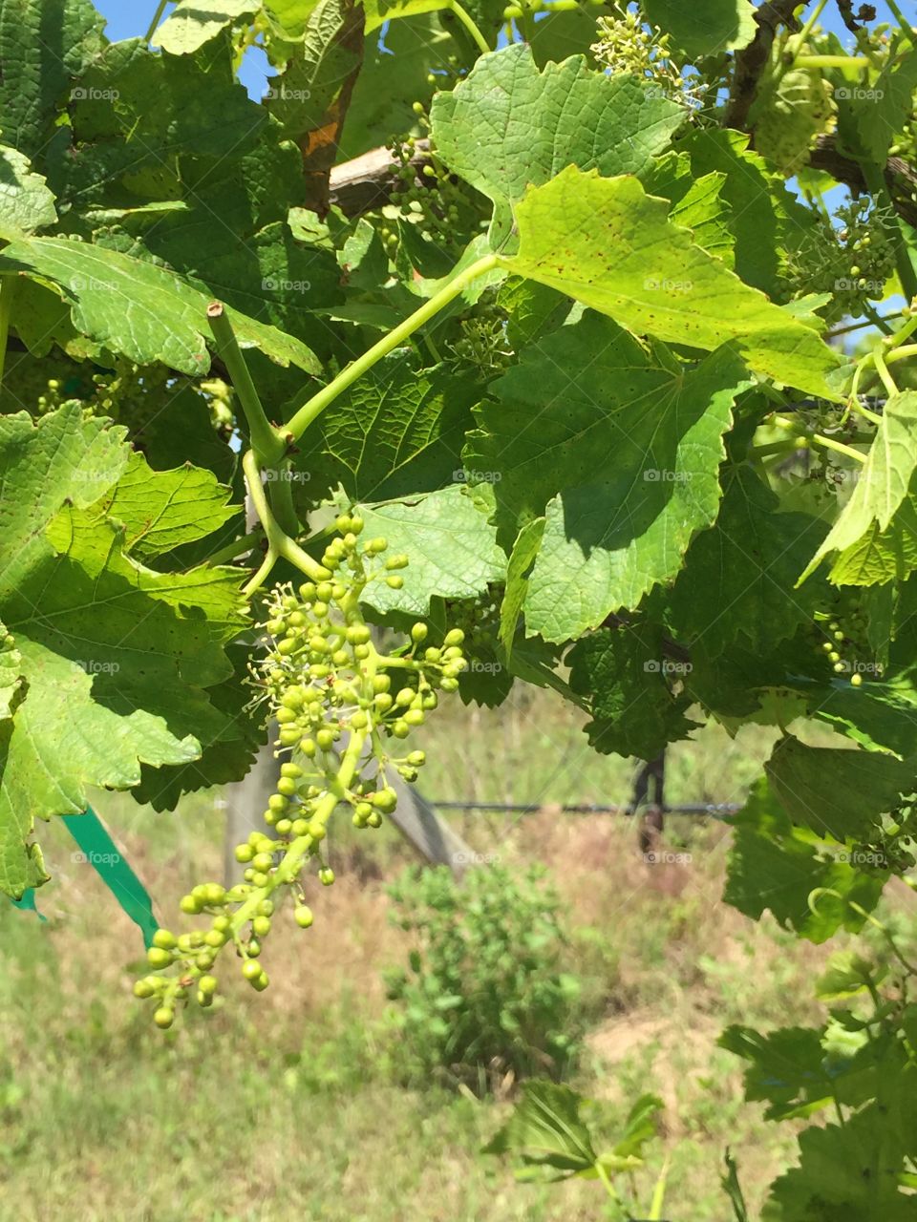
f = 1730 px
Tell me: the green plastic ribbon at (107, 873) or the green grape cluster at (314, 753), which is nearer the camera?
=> The nearer one is the green grape cluster.
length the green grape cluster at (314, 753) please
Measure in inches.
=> 6 in, roughly.
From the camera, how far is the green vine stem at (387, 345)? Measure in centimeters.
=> Depth: 54 cm.
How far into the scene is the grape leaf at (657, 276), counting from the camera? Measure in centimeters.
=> Looks like 49 cm.
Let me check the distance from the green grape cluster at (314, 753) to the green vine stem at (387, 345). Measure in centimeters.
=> Roughly 14 cm.
